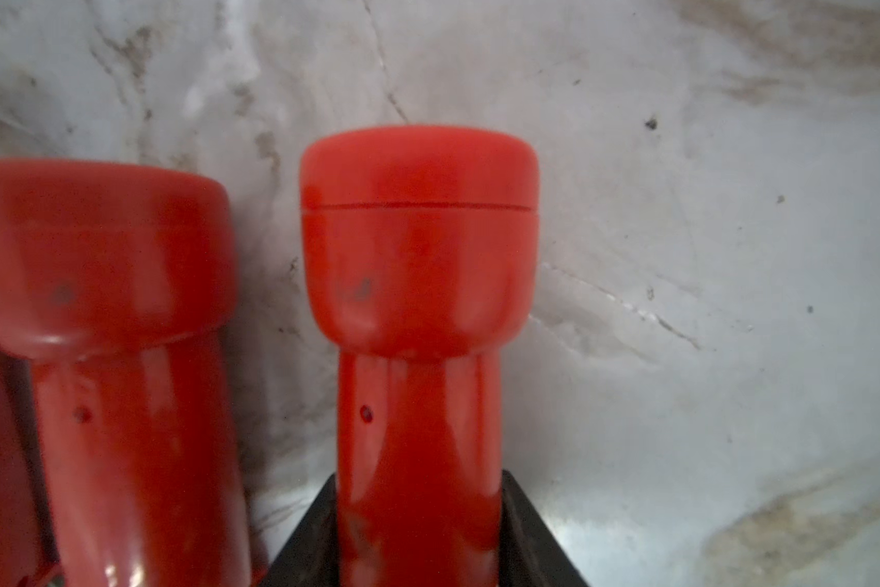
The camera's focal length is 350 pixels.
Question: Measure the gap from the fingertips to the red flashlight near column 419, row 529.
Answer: 3.4 cm

